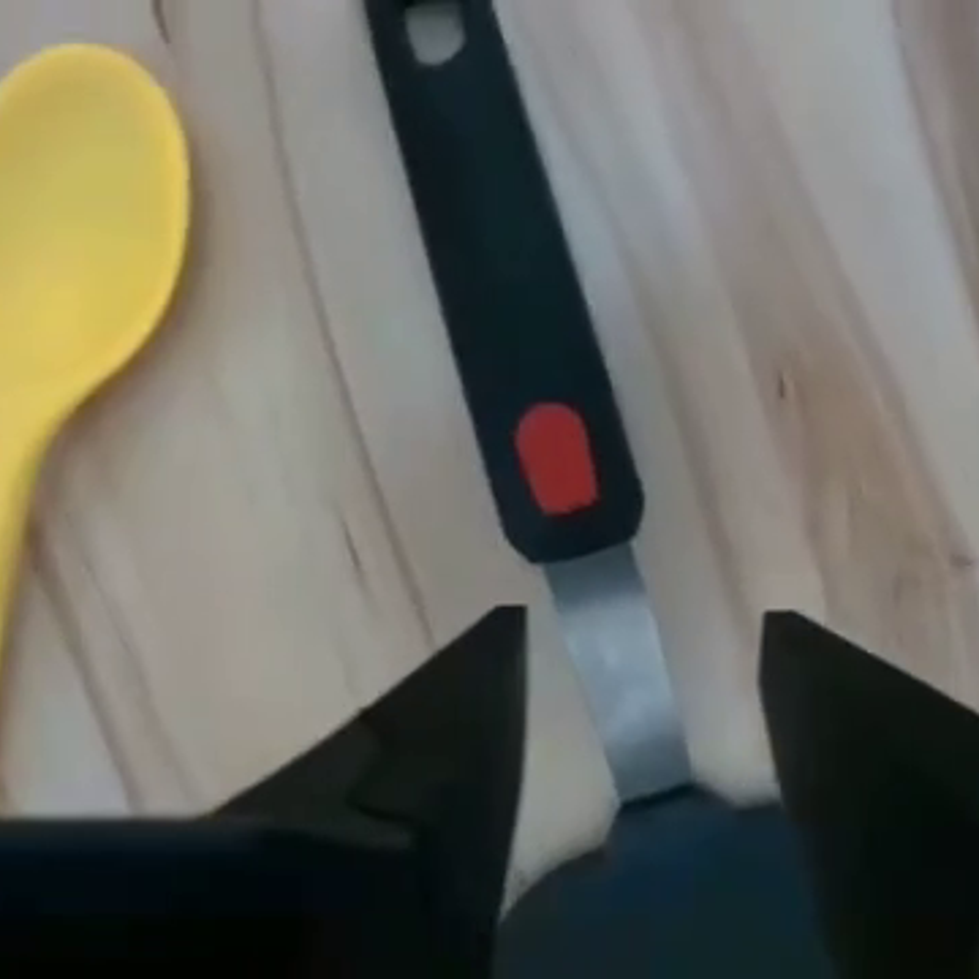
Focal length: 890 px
- Does aligning the hand with the yellow spoon seen at (63, 205) involve moving right? True or false?
- False.
- Left or right: which way must the jaws travel to line up with the red button seen at (553, 447)?
- Left.
- What's the range from the camera to the yellow spoon seen at (63, 205), in inches?
- 6.3 inches.
- How far back from the lens is the red button seen at (553, 447), in inches?
- 6.1 inches.
